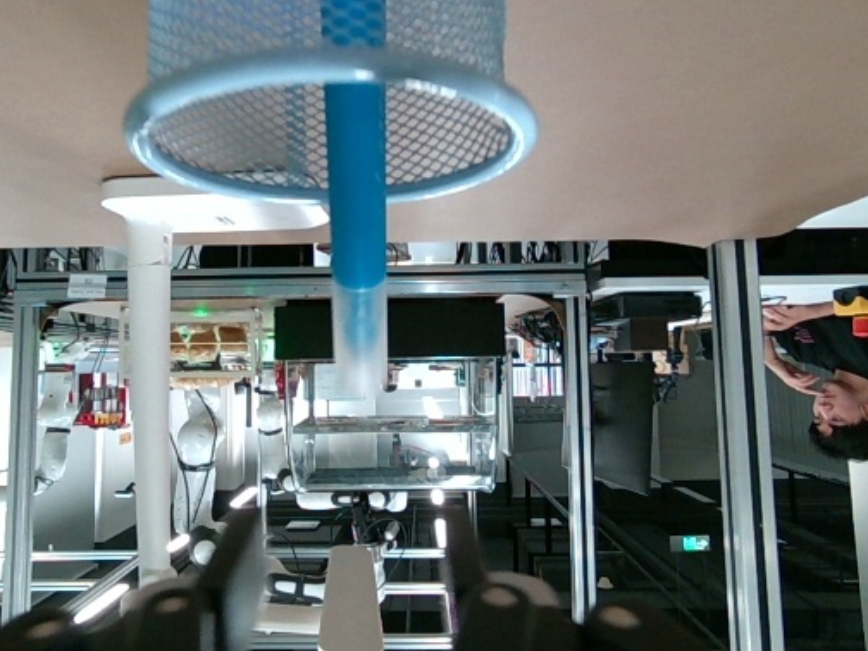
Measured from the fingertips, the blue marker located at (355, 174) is 89 millimetres away.
